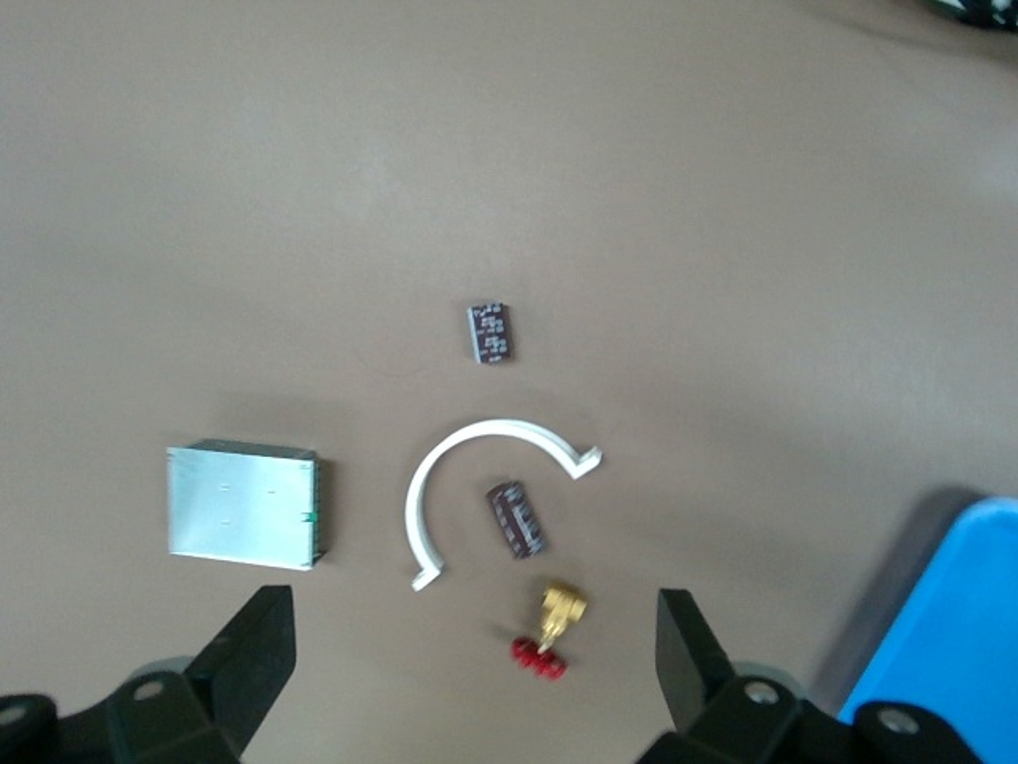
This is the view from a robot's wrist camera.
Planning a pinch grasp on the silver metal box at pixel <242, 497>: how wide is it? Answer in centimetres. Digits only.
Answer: 13.5
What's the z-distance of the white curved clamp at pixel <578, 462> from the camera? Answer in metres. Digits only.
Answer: 0.517
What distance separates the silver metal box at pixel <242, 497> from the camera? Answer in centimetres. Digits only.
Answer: 52.8
